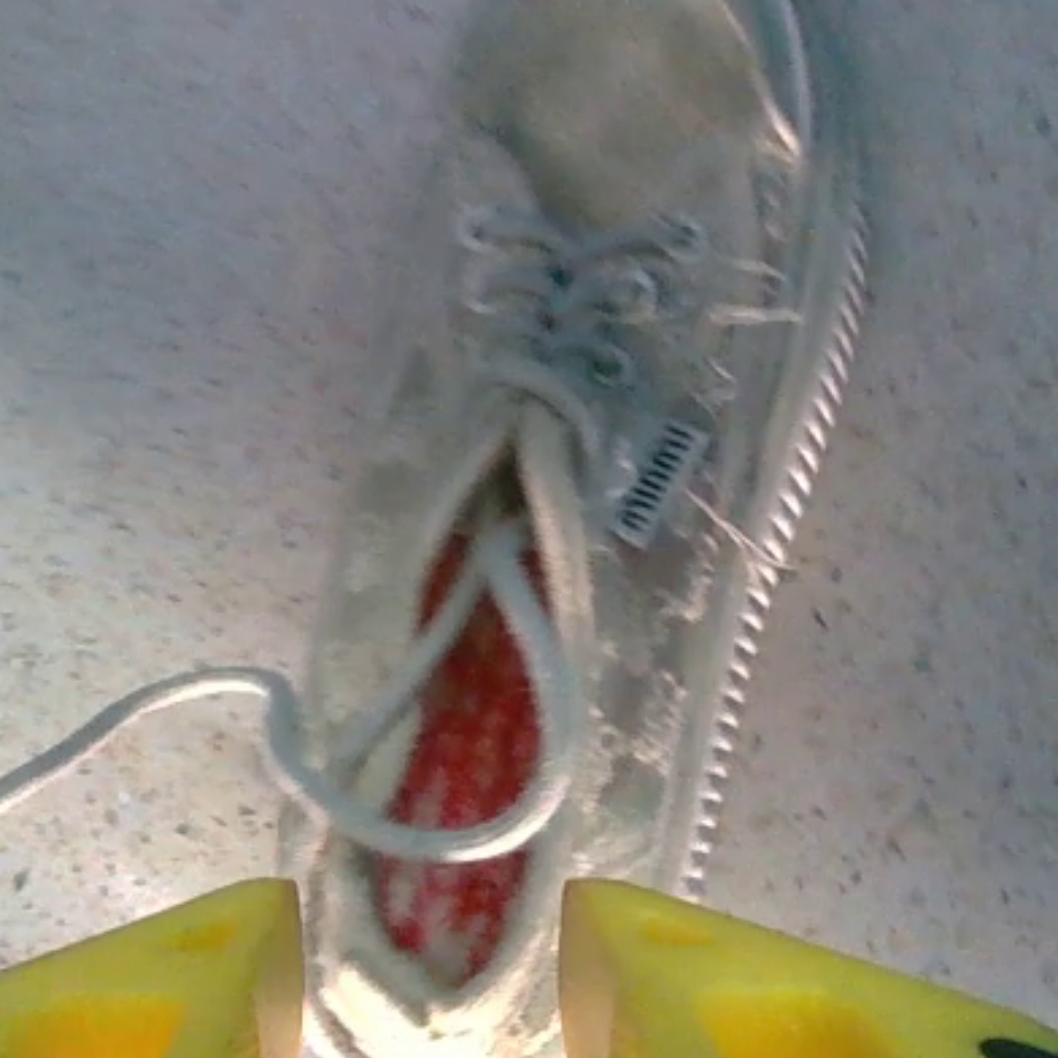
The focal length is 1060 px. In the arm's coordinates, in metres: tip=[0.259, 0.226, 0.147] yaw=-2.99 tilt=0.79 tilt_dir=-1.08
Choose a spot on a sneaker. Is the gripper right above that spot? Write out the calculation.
Sneaker: pixel (622, 292)
Where the gripper would land: (641, 879)
Offset right in the picture ≈ 0.011 m
Offset up in the picture ≈ 0.105 m
Picture right, in the arm's axes = (cos(yaw), sin(yaw)) = (cos(-2.99), sin(-2.99)) = (-0.989, -0.151)
Picture up, in the arm's axes = (-sin(yaw), cos(yaw)) = (0.151, -0.989)
Move = offset right × picture right + offset up × picture up = 0.011 × (-0.989, -0.151) + 0.105 × (0.151, -0.989) = (0.005, -0.106) m
Goal = tip + move = (0.259, 0.226) + (0.005, -0.106) = (0.264, 0.120) m
Length of the move = √(0.005² + (-0.106)²) = 0.106 m
Lined up (within 0.02 m)? 0.106 ≥ 0.02, so no
